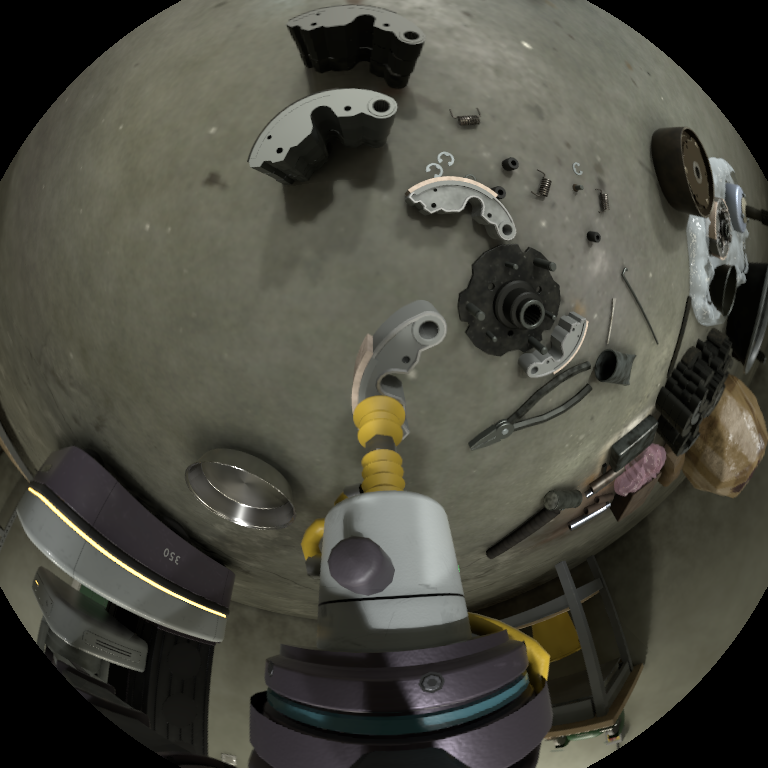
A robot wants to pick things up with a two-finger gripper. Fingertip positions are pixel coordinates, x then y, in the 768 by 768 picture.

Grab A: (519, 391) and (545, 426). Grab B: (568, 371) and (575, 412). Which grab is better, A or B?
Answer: A

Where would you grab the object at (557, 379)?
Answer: [[532, 378], [543, 426]]

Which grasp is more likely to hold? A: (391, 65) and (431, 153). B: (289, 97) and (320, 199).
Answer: B

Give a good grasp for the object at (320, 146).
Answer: [[313, 88], [336, 186]]

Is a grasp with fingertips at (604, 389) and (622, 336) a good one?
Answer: Yes

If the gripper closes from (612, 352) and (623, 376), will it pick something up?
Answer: No

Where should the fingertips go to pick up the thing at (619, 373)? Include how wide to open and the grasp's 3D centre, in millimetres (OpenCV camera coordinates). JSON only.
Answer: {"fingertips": [[608, 385], [628, 343]], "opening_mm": 58, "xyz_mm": [283, -23, 225]}

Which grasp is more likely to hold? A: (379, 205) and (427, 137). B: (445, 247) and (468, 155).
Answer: B

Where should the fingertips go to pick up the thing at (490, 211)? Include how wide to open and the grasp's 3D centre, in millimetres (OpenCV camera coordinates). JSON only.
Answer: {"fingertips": [[453, 230], [469, 170]], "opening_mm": 49, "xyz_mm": [55, -129, 146]}

